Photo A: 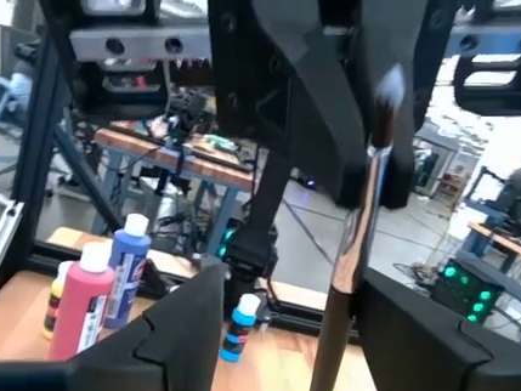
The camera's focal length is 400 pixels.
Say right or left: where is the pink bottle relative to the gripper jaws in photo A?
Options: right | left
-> left
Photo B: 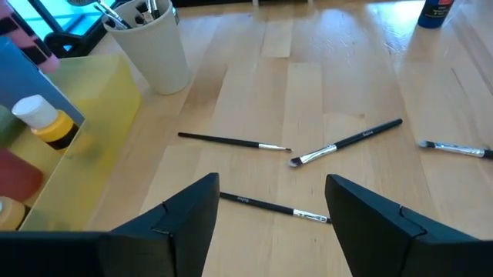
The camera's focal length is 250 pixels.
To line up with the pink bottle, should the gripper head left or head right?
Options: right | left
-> left
